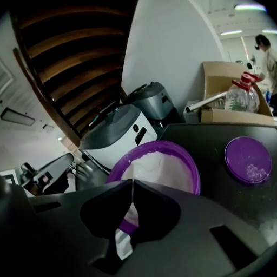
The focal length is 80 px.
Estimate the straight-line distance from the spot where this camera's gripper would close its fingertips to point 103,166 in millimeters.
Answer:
558

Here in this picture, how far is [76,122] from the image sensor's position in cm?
119.3

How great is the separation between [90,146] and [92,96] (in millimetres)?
1151

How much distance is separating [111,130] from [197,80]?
119.6 cm

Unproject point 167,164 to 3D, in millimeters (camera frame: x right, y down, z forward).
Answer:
(59, 52, 156)

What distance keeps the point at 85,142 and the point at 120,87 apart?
1.543 meters

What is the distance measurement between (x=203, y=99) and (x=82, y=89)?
1482mm

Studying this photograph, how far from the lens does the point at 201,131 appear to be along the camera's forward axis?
1.061 ft

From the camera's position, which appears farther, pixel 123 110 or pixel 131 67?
pixel 131 67

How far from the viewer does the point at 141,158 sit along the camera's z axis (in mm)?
190

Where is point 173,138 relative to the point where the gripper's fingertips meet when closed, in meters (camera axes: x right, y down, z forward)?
(0.187, -0.054, 0.287)

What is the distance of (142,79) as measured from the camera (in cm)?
123.7

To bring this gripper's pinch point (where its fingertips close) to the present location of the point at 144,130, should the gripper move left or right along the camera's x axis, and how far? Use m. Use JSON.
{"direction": "right", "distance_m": 0.054}

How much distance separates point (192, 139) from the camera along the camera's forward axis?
1.049 ft

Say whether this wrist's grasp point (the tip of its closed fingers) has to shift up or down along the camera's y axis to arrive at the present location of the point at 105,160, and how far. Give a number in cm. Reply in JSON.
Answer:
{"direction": "down", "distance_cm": 9.0}

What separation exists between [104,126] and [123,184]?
0.416 m

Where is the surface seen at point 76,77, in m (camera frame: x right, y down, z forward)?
(-0.776, -0.785, 0.737)

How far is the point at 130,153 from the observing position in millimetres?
188

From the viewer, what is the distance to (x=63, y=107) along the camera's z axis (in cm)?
83.8

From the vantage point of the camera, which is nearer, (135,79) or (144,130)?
(144,130)

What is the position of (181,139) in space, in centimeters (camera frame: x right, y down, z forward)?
(20.1, 0.3, 35.9)

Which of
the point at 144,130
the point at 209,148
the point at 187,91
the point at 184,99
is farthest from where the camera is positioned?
the point at 184,99

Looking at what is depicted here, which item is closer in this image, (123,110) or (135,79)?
(123,110)

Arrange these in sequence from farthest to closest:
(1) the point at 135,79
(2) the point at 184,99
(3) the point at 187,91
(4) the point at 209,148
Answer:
(1) the point at 135,79 > (2) the point at 184,99 > (3) the point at 187,91 > (4) the point at 209,148

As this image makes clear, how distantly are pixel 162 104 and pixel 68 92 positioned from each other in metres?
1.156

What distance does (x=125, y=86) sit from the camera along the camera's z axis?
1549 mm

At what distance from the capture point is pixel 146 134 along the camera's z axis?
0.614 m
